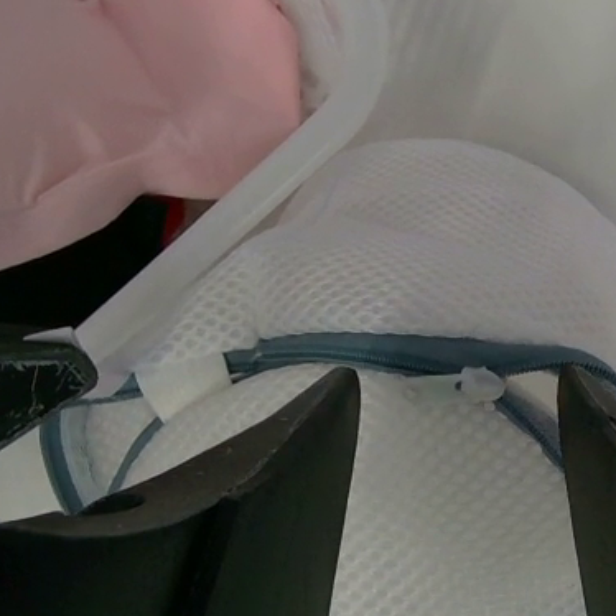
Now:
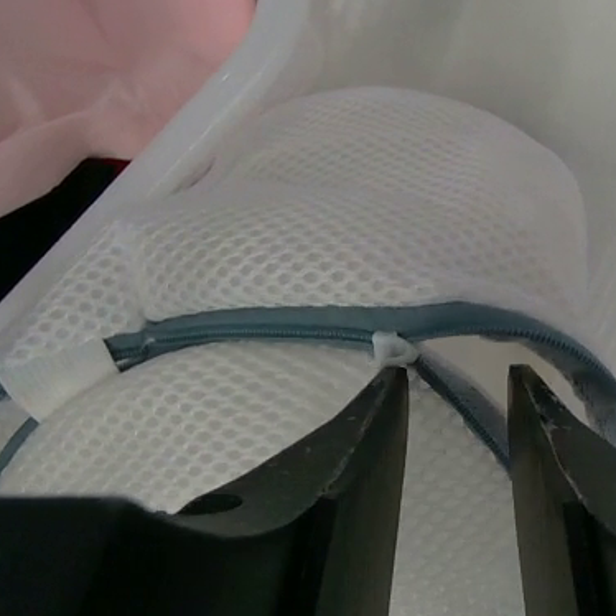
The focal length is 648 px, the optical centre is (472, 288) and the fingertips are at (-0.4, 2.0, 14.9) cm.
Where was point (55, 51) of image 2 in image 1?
[115, 96]
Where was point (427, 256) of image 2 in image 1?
[498, 297]
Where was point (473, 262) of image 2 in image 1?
[536, 305]
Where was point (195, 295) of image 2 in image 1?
[300, 319]
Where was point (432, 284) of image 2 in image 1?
[503, 321]
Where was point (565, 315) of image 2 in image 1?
[613, 355]
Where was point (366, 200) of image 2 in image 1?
[443, 245]
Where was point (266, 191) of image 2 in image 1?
[357, 233]
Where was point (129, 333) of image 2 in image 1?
[244, 349]
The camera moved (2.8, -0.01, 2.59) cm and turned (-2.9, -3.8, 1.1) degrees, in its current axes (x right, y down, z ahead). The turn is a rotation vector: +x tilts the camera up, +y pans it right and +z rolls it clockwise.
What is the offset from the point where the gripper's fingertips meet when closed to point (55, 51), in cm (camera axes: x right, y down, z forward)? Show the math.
In image 1: (115, 96)
Lens distortion: small
Corrected for the turn = (115, 96) rotated by (2.9, 3.8, -1.1) degrees = (160, 73)
Shift in x = 160 - 55 = 105 px
Pixels from centre = 160 - 472 = -312 px
Depth = (focal length * move right - pixels from centre * move ahead) / shift = (648 * 2.8 - (-312) * 2.59) / 105 = (1814.4 - (-808.08)) / 105 = 2622.48 / 105 = 25.0 cm
Right of the camera ≈ -16.4 cm
Down from the camera ≈ -9.3 cm
Offset = (right, down, depth) - fingertips = (-16.4, -9.3, 25.0) - (-0.4, 2.0, 14.9) = (-16.0, -11.3, 10.1) cm
Would closing now pinch that exact spot? no
